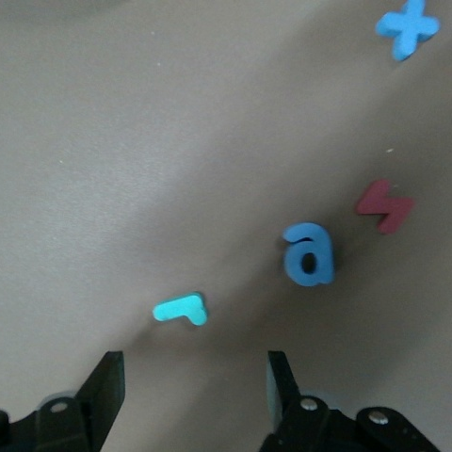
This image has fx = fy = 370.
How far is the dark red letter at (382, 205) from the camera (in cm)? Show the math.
Actual span ≈ 2.6 cm
Edge pixels: (364, 192), (403, 221)
Span in the image = √((403 - 364)² + (221 - 192)²) = 49 px
Depth = focal length · actual span / span in the image = 370 · 2.6 / 49 = 19.6 cm
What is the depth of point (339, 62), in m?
0.19
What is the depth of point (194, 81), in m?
0.19
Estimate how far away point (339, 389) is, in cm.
20.2
